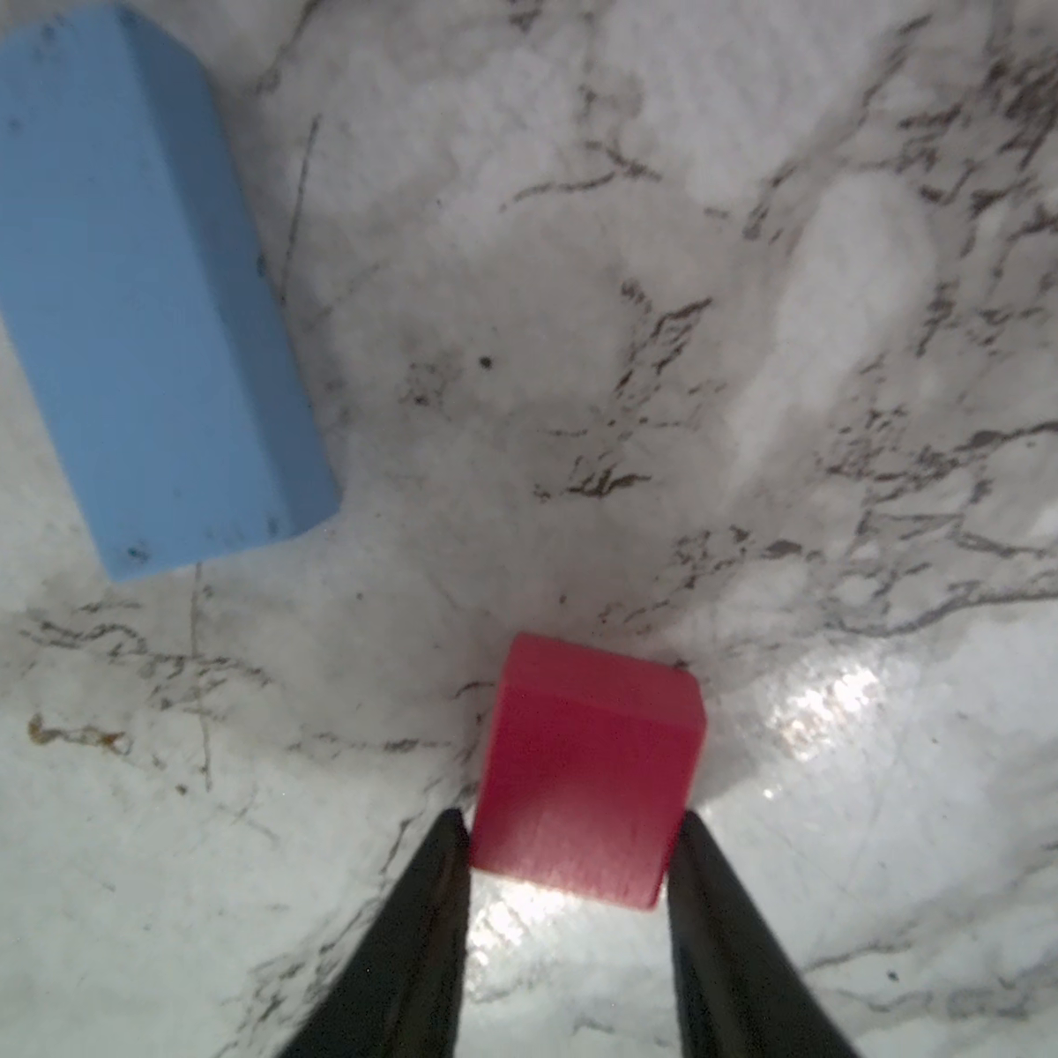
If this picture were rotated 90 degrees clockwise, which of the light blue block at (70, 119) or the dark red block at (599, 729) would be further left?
the dark red block
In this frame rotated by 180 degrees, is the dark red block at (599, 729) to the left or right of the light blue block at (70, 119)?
left
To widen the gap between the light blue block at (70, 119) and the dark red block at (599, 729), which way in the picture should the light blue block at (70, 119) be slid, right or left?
left
